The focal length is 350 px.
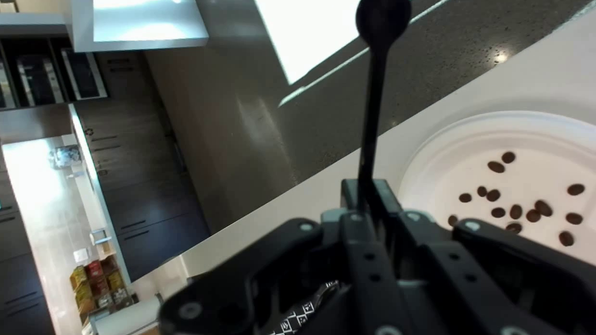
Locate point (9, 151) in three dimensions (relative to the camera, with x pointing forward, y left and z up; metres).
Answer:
(3.601, 2.933, 0.162)

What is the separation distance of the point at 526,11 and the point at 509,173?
116.1 cm

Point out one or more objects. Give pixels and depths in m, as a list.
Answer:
- plate [424,157]: 0.310 m

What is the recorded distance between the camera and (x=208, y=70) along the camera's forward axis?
3001mm

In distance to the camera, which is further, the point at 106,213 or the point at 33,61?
the point at 33,61

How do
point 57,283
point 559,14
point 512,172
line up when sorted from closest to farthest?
point 512,172, point 559,14, point 57,283

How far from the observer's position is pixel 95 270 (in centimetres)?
328.4

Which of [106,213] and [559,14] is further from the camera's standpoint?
[106,213]

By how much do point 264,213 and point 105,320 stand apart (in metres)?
1.635

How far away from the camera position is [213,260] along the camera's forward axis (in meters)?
0.879

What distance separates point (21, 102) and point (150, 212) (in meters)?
1.650

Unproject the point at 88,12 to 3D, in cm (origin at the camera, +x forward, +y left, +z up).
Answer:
(250.7, 147.8, 109.9)

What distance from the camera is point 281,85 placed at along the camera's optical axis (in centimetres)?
221.7

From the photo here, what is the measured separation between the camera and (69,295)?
3335 mm

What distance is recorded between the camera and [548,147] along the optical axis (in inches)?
9.47

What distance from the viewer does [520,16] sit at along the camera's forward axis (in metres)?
1.159

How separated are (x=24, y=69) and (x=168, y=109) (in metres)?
1.388

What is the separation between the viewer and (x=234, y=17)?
8.089 ft
